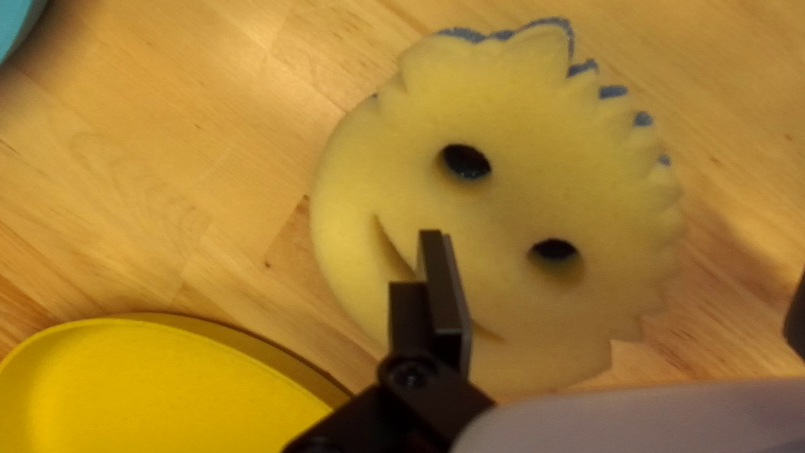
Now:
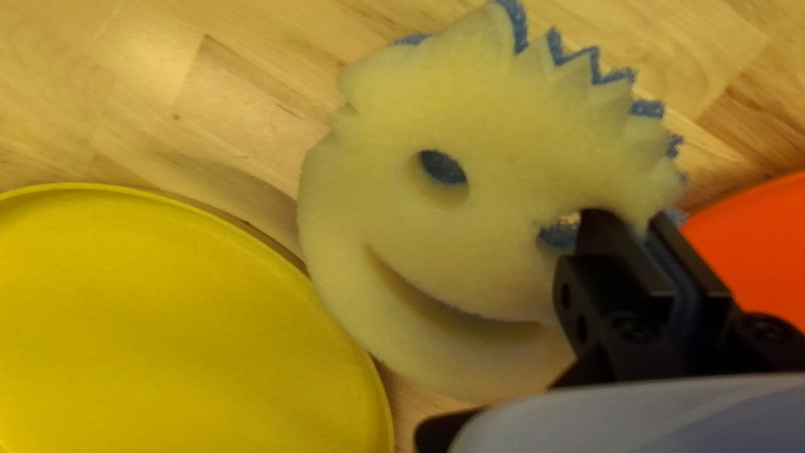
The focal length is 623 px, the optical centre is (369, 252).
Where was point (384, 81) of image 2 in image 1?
moved
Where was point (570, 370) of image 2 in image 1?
on the gripper
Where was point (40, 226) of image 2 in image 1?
[124, 337]
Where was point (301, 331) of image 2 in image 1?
out of view
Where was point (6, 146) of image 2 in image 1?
[100, 261]
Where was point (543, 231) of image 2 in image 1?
moved
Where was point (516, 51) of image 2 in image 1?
moved
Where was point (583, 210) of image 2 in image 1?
moved
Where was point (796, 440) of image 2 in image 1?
on the gripper
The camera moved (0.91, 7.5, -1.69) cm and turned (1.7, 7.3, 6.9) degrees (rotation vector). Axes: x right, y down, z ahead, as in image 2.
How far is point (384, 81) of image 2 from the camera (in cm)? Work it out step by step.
Same point in image 1: it moved, so can't triangulate
Depth ≈ 14.4 cm
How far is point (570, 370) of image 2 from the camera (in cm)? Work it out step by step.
Same point in image 1: it moves with the camera, so can't triangulate
Depth ≈ 11.1 cm
